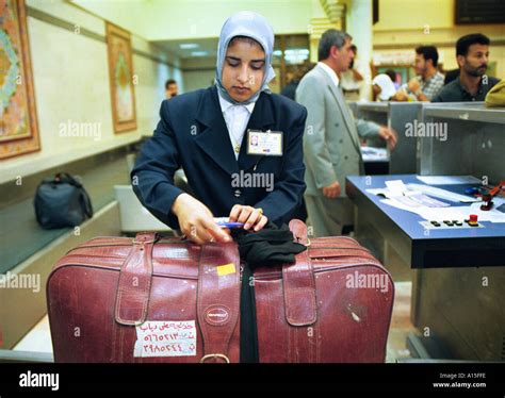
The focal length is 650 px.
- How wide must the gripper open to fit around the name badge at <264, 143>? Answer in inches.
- roughly 3.6 inches
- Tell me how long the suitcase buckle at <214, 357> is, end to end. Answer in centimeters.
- roughly 5.9 centimeters
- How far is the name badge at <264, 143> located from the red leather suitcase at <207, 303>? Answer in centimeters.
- roughly 50.5 centimeters
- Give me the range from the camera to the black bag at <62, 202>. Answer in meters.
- roughly 3.382 meters
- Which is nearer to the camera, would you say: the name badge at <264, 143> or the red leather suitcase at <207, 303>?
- the red leather suitcase
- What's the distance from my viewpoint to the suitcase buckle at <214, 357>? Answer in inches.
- roughly 56.8 inches
